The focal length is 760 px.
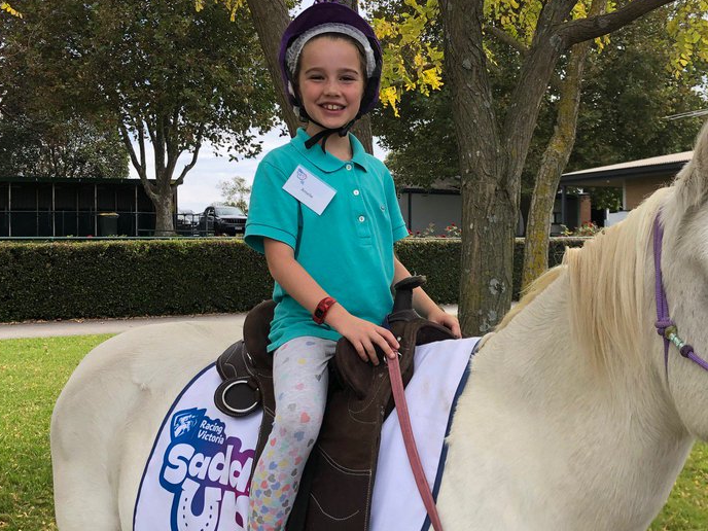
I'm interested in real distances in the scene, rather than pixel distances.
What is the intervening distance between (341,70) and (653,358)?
4.17 feet

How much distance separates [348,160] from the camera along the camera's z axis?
7.69ft

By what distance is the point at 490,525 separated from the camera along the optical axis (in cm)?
172

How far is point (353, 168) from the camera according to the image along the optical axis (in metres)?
2.31

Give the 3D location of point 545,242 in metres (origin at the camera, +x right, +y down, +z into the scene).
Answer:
(2.50, -0.30, 9.66)

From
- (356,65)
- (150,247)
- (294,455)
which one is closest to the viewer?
(294,455)

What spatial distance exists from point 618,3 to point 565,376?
14.0 m

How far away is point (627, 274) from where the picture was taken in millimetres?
1537

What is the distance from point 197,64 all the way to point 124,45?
2187 millimetres

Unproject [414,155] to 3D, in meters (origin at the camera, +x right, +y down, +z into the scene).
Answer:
(2.91, -5.20, 36.04)

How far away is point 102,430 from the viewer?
278 cm

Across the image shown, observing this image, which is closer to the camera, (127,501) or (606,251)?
(606,251)

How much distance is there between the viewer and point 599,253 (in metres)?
1.62

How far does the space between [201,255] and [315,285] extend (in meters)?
15.5

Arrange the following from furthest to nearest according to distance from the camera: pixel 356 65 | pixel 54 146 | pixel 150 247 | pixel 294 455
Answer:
pixel 54 146
pixel 150 247
pixel 356 65
pixel 294 455

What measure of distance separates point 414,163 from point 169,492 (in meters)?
34.6

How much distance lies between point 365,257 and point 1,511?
511 centimetres

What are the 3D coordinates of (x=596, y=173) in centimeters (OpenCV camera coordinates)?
(900, -342, 2750)

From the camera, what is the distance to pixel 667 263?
1463 mm

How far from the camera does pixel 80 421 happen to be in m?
2.83

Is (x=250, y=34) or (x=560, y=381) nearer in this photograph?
(x=560, y=381)

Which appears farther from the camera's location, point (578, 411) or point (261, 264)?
point (261, 264)

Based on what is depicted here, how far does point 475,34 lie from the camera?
4866 mm
